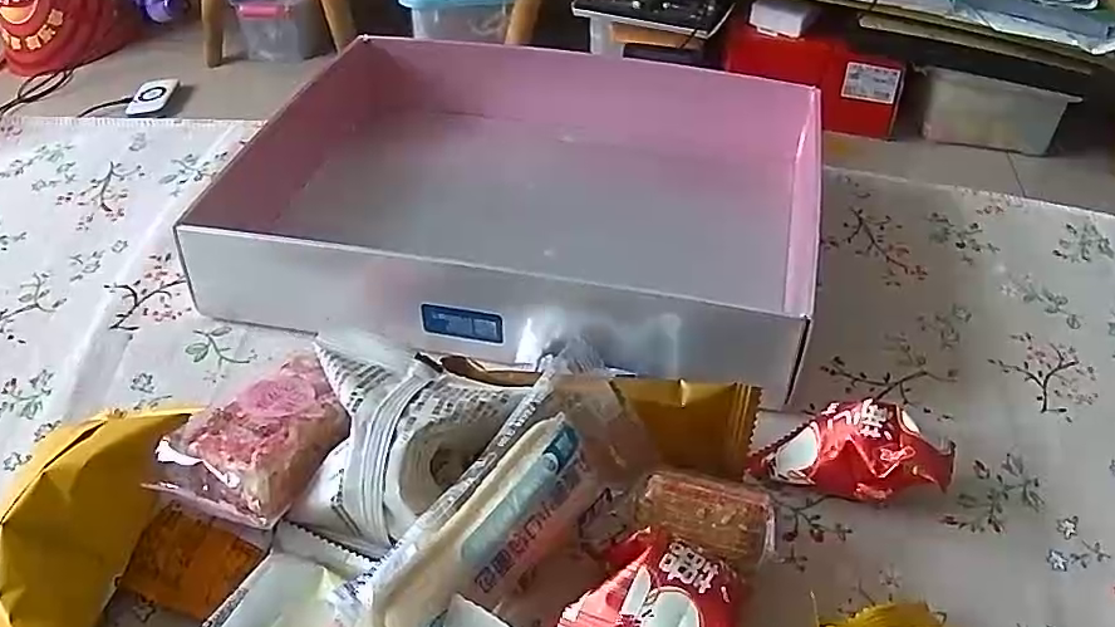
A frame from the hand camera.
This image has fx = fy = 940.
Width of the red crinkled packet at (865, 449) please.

In reality, the red crinkled packet at (865, 449) is 3.3 cm wide.

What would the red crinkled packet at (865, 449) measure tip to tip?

The real-world length of the red crinkled packet at (865, 449) comes to approximately 5.7 cm.

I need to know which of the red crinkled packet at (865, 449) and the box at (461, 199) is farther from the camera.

Given the red crinkled packet at (865, 449) and the box at (461, 199), the farther one from the lens is the box.

